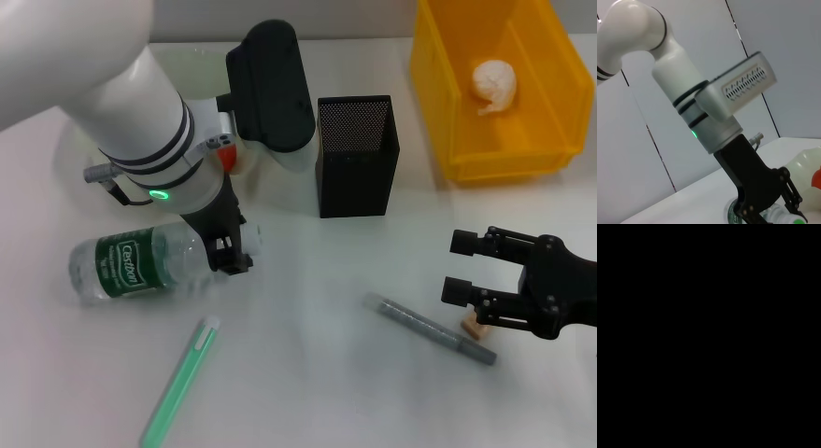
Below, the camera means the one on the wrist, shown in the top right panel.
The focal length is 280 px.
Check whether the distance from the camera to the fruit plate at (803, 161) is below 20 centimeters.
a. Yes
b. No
b
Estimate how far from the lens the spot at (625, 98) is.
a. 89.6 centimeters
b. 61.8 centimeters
a
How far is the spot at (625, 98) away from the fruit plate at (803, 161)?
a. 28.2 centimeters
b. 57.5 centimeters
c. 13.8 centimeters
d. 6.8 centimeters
b
